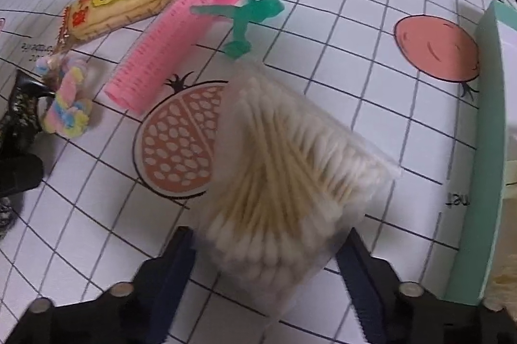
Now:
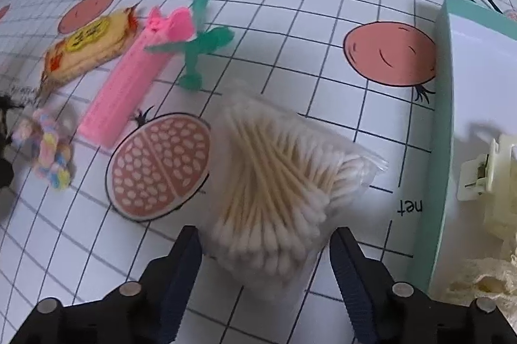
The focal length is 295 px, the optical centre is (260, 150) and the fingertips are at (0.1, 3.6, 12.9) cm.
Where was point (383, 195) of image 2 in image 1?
[433, 186]
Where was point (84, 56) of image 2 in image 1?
[114, 12]
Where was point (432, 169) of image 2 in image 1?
[479, 165]
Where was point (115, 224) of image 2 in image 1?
[143, 200]
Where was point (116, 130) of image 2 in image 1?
[150, 94]
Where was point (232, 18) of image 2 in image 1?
out of view
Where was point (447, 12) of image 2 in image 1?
[496, 20]
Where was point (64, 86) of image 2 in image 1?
[85, 44]
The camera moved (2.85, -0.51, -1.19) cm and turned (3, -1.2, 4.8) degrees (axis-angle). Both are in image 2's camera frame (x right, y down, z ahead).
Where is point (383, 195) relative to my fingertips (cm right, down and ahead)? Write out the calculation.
Same point in image 1: (433, 186)
Lens distortion: too large to triangulate
Depth ≈ 13.5 cm
Right of the camera ≈ 6.0 cm
Down from the camera ≈ 2.2 cm
From the fingertips = (right, down, depth) - fingertips = (6.0, 2.2, 13.5) - (0.1, 3.6, 12.9) = (5.9, -1.4, 0.6) cm
Would closing now pinch that exact spot? no
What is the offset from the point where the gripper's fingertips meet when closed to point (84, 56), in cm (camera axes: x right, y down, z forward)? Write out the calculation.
Same point in image 1: (114, 12)
Lens distortion: too large to triangulate
Depth ≈ 17.8 cm
Right of the camera ≈ -12.8 cm
Down from the camera ≈ -6.8 cm
From the fingertips = (right, down, depth) - fingertips = (-12.8, -6.8, 17.8) - (0.1, 3.6, 12.9) = (-12.9, -10.4, 4.9) cm
Would closing now pinch that exact spot? no
